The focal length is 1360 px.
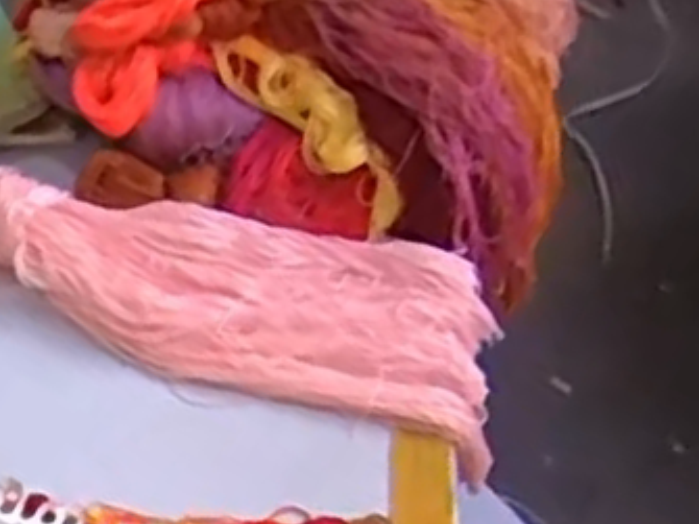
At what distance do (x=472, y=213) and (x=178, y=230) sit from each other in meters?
0.22

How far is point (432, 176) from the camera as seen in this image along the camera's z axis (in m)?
0.99

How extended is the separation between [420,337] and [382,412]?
0.06 m

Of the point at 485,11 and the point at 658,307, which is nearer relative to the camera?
the point at 485,11

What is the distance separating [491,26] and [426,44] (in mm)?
82

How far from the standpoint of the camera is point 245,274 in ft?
3.13

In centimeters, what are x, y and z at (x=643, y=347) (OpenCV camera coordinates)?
(42.7, 12.5, 198.9)

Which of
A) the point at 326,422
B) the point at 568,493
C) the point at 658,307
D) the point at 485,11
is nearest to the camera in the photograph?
the point at 326,422

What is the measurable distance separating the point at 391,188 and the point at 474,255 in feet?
0.27

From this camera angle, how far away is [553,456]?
5.867 ft

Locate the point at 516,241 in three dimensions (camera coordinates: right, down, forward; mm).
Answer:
(127, -16, 1042)

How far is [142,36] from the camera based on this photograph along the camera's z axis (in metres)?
0.95

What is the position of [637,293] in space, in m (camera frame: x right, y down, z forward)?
(0.420, 0.046, 2.001)

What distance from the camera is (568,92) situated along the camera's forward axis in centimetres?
249.2

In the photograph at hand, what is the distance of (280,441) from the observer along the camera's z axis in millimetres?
923

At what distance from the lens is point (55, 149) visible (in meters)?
1.05

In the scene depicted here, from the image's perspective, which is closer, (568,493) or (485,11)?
(485,11)

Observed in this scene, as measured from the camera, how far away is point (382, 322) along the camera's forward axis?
37.01 inches

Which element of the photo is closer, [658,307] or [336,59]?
[336,59]

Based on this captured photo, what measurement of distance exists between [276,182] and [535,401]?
90.8 centimetres

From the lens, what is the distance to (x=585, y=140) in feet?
6.83

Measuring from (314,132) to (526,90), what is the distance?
17.2 cm

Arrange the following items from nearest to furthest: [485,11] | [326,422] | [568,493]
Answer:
[326,422]
[485,11]
[568,493]
